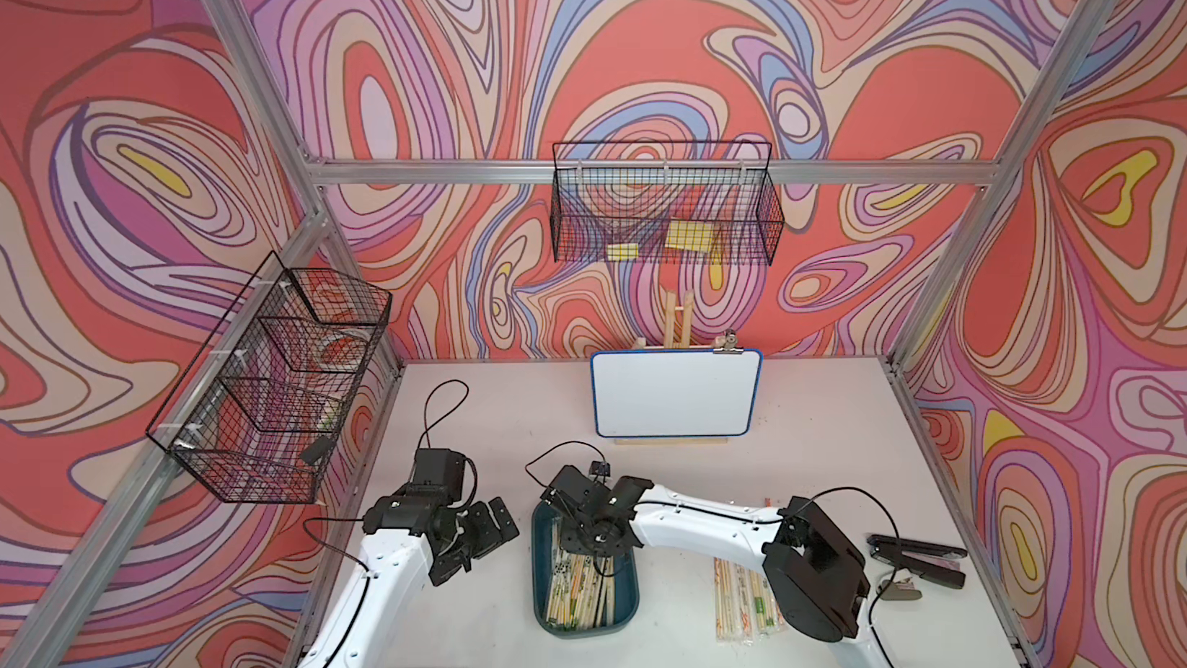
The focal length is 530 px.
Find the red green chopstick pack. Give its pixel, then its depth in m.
(725, 574), 0.902 m
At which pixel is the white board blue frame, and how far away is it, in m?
(658, 393), 0.964 m
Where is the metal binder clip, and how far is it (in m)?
(727, 343), 0.885 m
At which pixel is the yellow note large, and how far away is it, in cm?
(681, 234), 91.1 cm
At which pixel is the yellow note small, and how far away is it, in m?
(629, 252), 0.843 m
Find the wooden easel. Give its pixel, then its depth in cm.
(683, 341), 91.3 cm
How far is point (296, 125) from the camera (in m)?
0.85
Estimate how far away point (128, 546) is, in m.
0.56
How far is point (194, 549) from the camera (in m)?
0.70
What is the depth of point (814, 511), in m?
0.55
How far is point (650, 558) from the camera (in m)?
0.94
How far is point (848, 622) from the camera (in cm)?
52.9
